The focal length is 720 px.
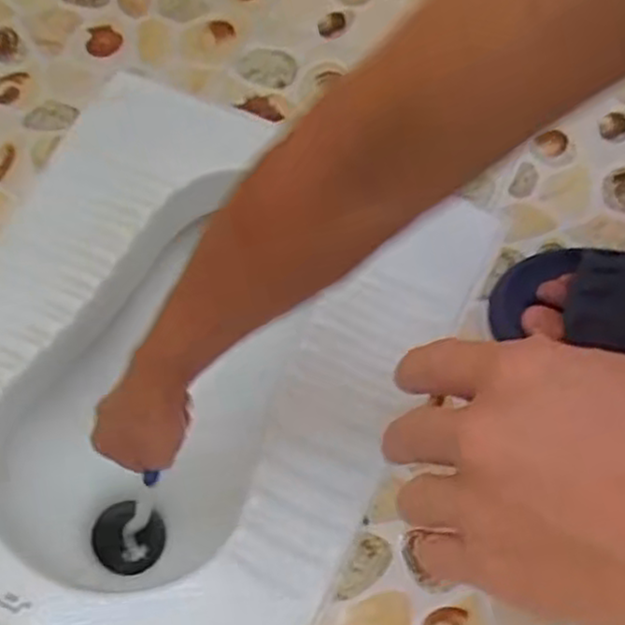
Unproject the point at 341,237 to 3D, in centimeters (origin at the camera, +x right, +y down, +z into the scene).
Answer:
(1.2, -3.5, 38.9)

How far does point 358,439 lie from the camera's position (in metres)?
0.596

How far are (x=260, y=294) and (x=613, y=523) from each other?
0.248 meters

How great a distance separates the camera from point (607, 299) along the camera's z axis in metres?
0.619

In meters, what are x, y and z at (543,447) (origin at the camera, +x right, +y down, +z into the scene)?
(0.064, 0.039, 0.212)

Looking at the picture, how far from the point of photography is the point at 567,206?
2.399 ft

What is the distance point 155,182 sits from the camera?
71.5 centimetres

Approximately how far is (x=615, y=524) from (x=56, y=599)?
452 mm

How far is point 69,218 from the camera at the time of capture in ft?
2.234

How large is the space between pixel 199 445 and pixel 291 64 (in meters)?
0.399

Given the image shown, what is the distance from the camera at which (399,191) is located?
0.374 metres

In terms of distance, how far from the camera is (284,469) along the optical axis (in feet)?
1.924

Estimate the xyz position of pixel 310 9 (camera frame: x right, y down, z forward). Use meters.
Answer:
(-0.010, -0.307, 0.828)

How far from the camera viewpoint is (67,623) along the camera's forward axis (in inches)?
19.79

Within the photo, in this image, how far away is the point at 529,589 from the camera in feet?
0.712
